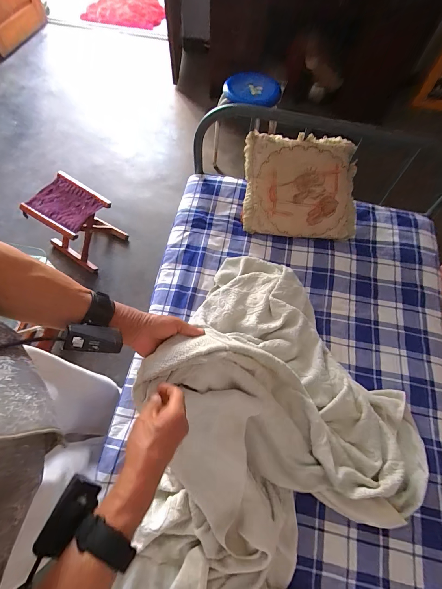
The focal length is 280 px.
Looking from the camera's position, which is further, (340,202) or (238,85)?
(238,85)

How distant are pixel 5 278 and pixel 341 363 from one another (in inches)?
30.94

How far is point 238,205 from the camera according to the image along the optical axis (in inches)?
39.61

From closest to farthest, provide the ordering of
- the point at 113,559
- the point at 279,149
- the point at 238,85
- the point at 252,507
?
the point at 113,559, the point at 252,507, the point at 279,149, the point at 238,85

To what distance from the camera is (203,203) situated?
101.6cm

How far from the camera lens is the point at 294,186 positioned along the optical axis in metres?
0.939

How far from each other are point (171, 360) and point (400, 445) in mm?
637

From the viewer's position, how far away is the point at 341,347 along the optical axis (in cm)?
82.4

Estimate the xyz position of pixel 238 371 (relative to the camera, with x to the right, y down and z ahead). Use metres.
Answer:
(0.031, 0.142, 0.518)

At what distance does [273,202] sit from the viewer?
0.940 metres

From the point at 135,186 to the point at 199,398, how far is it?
1537mm

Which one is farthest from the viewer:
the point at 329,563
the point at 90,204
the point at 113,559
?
the point at 90,204

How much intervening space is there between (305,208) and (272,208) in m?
0.115

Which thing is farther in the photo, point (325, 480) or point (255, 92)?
point (255, 92)

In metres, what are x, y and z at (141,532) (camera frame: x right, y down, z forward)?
(-0.166, 0.498, 0.590)

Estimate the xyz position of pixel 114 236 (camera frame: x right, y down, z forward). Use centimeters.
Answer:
(-58.2, -32.1, 154.7)

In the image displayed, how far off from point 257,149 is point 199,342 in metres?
0.752

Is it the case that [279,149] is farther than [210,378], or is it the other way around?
[279,149]

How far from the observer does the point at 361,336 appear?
2.770ft

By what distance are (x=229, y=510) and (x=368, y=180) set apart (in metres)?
1.130

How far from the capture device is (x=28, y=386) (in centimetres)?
27.1

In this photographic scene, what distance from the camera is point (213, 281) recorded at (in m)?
0.902

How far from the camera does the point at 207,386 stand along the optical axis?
1.591ft
